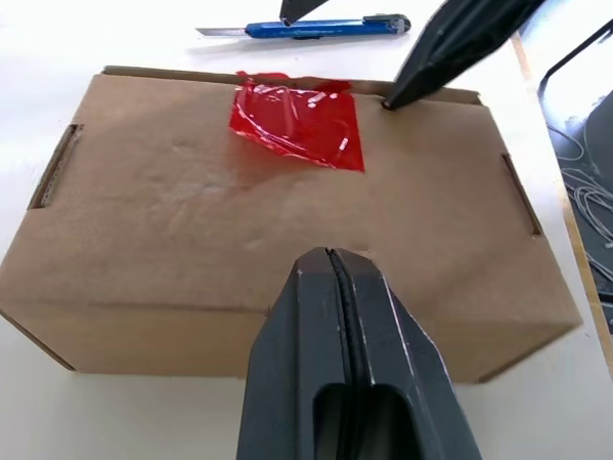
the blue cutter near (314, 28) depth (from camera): 10 in
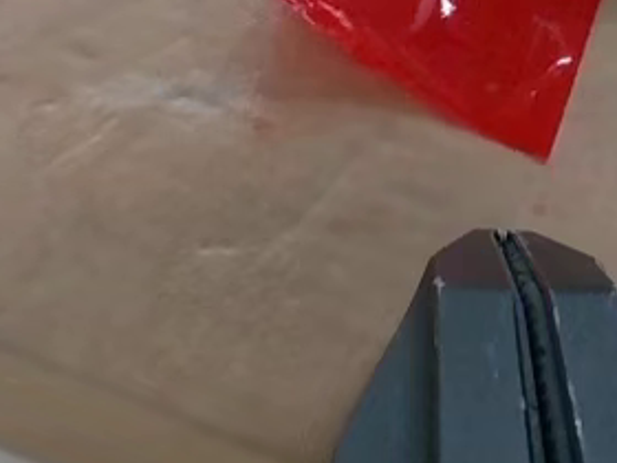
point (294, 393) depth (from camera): 4 in
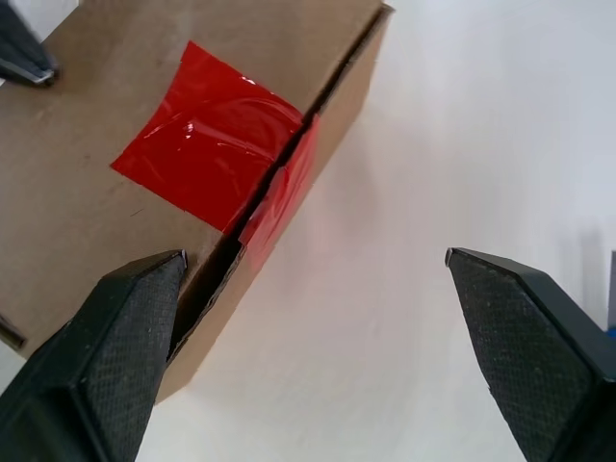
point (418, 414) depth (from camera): 5 in
